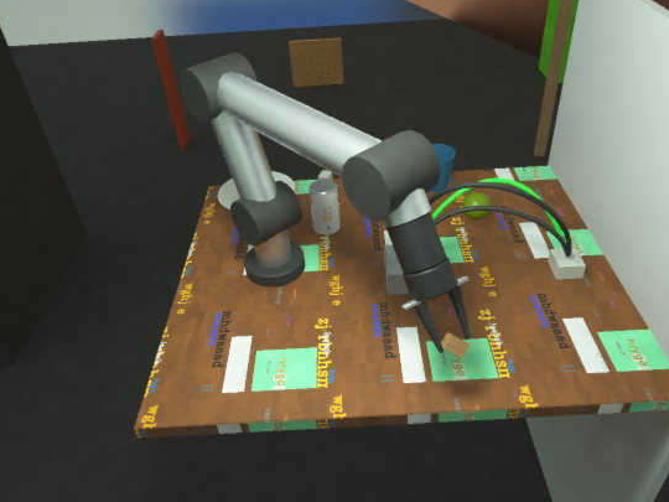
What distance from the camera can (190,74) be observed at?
41.00 inches

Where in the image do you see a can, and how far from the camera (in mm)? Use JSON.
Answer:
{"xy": [325, 206], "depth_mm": 1315}

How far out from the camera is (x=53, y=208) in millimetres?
2643

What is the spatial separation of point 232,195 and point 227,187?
0.030 metres

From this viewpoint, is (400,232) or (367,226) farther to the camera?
(367,226)

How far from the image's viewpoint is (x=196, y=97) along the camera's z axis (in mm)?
1064

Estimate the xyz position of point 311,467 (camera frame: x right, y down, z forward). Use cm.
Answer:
(-7.4, 69.8, 183.2)

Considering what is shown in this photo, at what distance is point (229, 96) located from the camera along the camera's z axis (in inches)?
40.17

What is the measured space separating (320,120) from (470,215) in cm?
57.4

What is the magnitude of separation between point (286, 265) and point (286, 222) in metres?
0.110

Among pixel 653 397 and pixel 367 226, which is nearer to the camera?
pixel 653 397

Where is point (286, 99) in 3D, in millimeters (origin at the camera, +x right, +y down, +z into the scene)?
(-81, -256, 967)

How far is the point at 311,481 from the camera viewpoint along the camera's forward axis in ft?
5.888

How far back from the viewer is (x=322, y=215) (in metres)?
1.330

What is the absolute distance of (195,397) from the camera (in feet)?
3.329

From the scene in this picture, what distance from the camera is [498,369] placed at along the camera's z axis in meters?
1.015

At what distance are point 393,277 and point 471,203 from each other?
31.9 cm

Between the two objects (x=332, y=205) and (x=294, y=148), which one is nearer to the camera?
(x=294, y=148)
